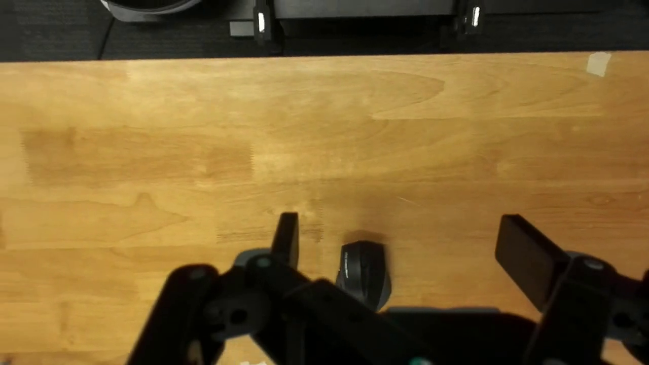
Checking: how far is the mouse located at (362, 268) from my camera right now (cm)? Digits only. 45.7
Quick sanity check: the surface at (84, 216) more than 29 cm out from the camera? yes
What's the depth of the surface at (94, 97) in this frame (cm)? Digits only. 42.9
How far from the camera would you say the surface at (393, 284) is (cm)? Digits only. 49.1
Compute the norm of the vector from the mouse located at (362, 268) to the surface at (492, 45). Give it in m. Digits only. 0.975
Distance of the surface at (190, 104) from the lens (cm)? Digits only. 43.1
